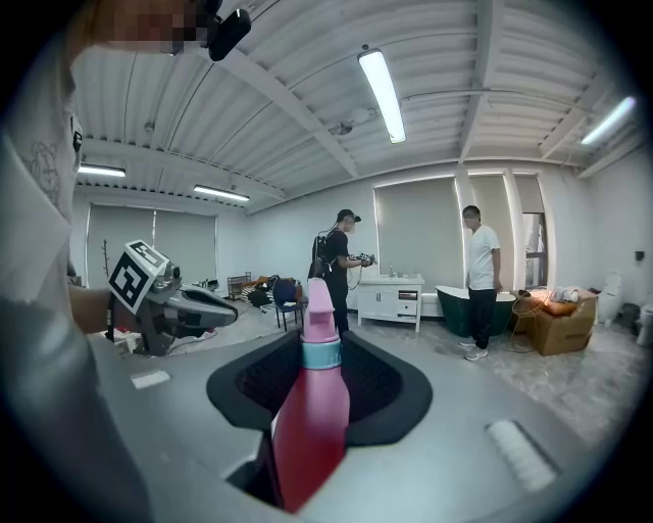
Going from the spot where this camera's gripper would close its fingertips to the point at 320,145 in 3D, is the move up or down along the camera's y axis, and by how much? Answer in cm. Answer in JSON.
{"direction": "up", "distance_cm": 172.9}

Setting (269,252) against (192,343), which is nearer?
(192,343)

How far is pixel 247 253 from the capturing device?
4.65 m

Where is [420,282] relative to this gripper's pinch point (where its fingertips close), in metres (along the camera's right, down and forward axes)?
(1.352, 0.294, 1.860)

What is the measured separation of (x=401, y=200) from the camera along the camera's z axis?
2.61 m

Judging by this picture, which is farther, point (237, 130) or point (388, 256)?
point (388, 256)

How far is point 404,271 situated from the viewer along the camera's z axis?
103.52 inches

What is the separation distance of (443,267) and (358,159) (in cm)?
238.6

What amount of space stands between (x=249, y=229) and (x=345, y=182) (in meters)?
3.41

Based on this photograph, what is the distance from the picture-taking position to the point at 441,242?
2.30 meters

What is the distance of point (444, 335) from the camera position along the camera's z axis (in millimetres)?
1729

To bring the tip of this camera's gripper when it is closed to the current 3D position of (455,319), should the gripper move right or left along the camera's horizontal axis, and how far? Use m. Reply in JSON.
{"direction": "right", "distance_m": 1.775}

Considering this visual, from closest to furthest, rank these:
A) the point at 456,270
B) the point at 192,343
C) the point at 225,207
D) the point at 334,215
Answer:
the point at 192,343
the point at 456,270
the point at 334,215
the point at 225,207

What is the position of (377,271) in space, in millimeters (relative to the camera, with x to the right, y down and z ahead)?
(964, 250, 2818)

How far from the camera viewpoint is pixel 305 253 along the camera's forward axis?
354.7 centimetres

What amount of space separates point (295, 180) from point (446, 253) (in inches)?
129.05

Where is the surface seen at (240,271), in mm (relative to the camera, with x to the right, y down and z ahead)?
(-2688, 415, 4452)

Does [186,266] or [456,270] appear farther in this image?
[186,266]

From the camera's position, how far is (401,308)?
2.09m

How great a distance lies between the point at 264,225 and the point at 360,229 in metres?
2.81

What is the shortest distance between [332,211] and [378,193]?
1.02 metres

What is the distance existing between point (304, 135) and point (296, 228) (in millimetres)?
2177

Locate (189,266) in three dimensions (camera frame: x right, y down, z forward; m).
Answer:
(-3.638, 0.216, 3.297)

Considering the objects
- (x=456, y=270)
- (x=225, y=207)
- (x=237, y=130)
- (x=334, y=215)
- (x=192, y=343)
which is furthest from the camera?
(x=225, y=207)

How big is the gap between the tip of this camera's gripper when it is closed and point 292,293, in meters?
2.65

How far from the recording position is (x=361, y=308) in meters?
2.38

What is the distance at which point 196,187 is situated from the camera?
2047 millimetres
